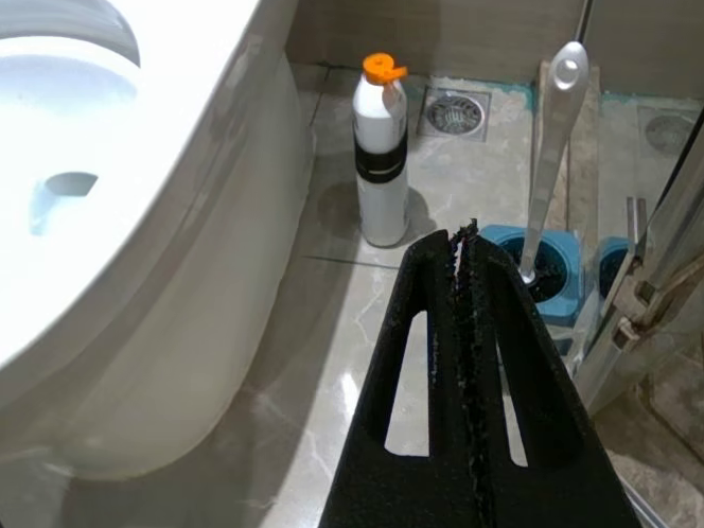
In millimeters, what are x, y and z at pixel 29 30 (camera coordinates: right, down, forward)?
(-285, -206, 618)

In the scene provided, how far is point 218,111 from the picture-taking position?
0.49 m

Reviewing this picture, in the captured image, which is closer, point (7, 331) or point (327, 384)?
point (7, 331)

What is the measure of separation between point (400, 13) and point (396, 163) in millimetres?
335

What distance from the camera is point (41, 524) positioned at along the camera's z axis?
74.6 cm

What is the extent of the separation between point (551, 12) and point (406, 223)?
357 millimetres

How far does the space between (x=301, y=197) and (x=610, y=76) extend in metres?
0.46

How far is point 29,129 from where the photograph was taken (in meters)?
0.67

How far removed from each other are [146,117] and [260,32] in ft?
0.40

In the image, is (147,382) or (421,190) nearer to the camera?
(147,382)

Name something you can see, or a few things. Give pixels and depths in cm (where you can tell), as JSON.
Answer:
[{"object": "orange cap", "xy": [382, 69], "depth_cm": 69.3}, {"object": "toilet brush", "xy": [555, 151]}]

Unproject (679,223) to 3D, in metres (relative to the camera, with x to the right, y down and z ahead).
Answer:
(0.192, -0.024, 0.391)

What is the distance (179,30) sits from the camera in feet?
1.71

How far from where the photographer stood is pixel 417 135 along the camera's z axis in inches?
40.20

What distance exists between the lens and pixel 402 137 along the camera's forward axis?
2.467 ft

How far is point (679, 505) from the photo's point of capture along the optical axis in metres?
0.64

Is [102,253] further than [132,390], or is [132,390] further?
[132,390]

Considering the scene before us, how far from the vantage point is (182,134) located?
46.6cm
